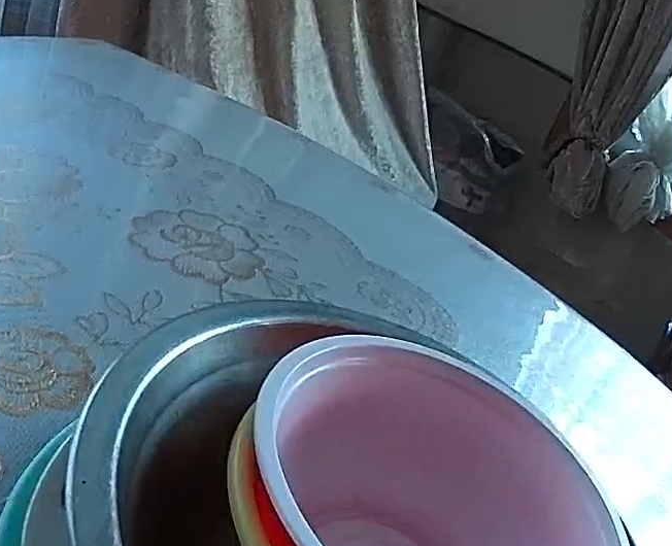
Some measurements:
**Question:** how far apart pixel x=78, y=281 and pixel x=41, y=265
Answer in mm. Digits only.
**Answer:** 23

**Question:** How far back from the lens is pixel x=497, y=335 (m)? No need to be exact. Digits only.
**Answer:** 0.44

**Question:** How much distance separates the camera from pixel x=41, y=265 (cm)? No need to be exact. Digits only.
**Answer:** 30

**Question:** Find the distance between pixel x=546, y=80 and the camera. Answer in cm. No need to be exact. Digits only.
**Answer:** 220

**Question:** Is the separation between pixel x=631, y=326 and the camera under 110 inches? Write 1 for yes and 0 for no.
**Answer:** 1

